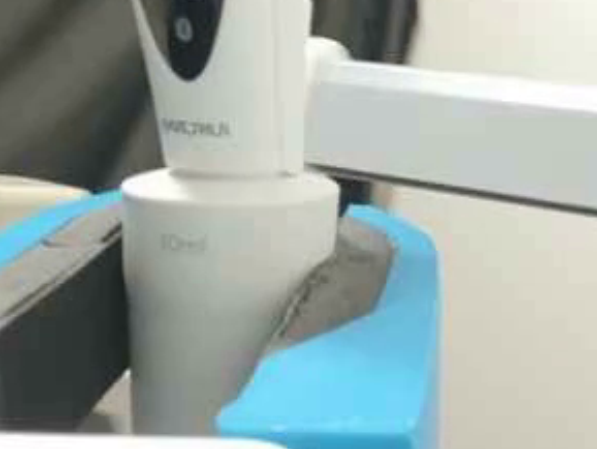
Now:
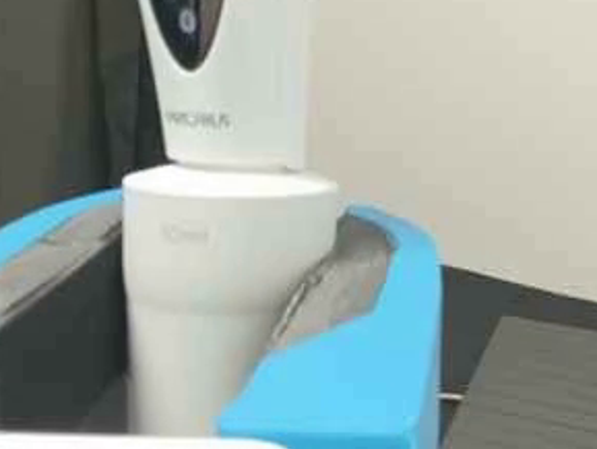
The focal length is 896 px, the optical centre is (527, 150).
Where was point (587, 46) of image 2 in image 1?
out of view
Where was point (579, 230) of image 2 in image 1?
out of view
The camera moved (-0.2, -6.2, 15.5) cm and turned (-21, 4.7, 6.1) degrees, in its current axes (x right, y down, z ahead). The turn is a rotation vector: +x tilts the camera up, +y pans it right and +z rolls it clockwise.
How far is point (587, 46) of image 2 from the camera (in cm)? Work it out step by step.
Match in image 1: out of view, so can't triangulate
Estimated depth ≈ 102.5 cm
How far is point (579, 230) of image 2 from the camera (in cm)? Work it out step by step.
Match in image 1: out of view, so can't triangulate
Estimated depth ≈ 108.9 cm
